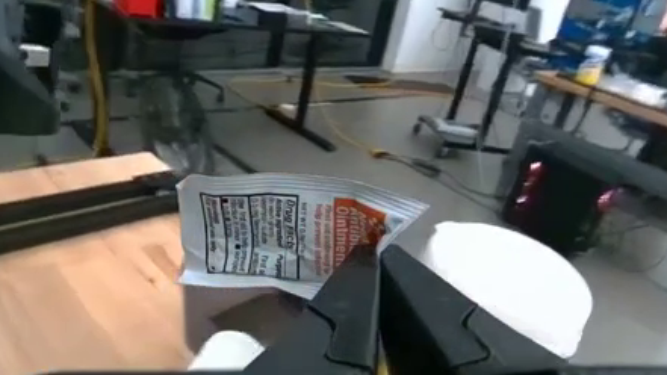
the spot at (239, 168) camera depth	2.88 m
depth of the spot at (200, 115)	2.50 m
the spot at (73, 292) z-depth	0.50 m
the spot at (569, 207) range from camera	2.65 m
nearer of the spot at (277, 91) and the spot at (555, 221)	the spot at (555, 221)
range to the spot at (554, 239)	2.74 m
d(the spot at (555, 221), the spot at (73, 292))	2.68 m
